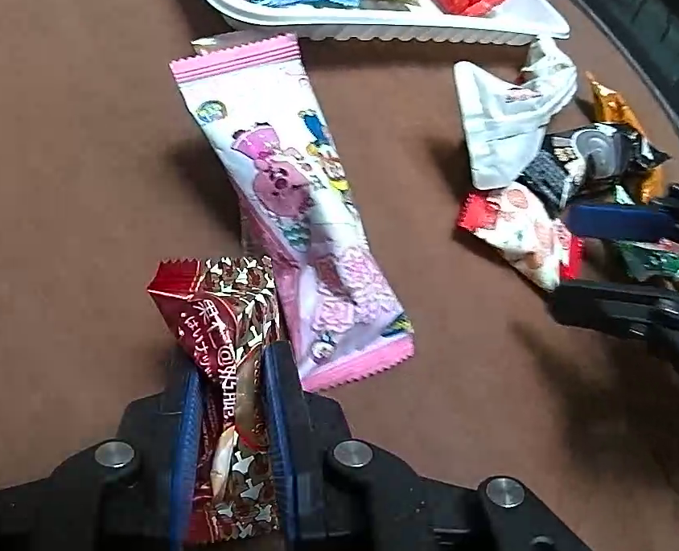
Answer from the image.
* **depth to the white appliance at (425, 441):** no white appliance visible
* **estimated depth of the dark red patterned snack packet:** 0.108 metres
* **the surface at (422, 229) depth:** 0.229 metres
